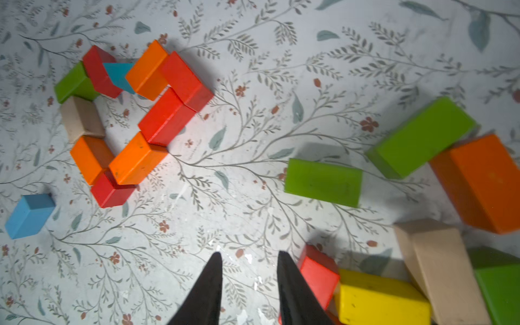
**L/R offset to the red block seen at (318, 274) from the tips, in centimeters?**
5.5 centimeters to the right

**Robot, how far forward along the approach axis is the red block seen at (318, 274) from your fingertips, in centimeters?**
3.4 centimeters

